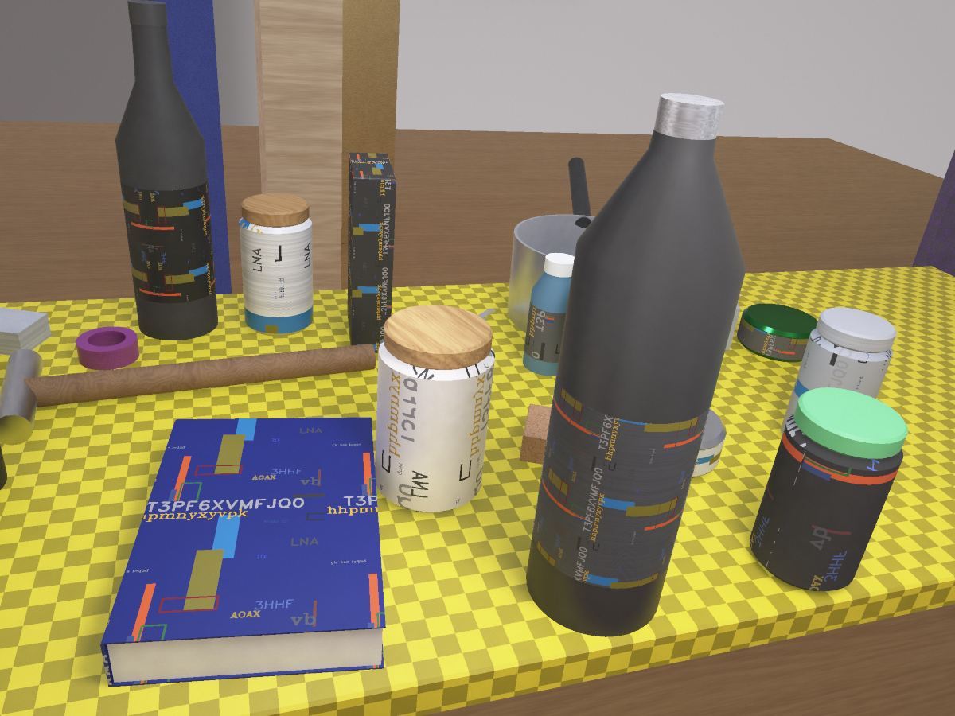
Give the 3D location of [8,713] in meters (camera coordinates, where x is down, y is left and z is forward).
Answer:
(0.182, 0.240, 0.401)

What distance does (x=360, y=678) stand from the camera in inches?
17.27

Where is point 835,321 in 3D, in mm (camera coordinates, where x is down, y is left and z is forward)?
(-30, -292, 641)

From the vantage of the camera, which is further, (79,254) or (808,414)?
(79,254)

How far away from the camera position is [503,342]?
0.83 metres

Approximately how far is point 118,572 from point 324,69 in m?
1.47

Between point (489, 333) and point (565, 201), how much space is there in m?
3.53

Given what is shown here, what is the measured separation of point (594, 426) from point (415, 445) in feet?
0.52

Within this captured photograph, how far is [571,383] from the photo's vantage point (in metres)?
0.42

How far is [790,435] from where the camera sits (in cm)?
50.8

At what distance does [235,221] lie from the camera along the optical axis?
327.0 centimetres

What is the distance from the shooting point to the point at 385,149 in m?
3.02

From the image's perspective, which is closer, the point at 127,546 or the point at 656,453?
the point at 656,453

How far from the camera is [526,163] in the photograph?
459.1cm

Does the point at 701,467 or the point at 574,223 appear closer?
the point at 701,467

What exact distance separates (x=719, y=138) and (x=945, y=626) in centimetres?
481.1

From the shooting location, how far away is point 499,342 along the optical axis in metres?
0.83

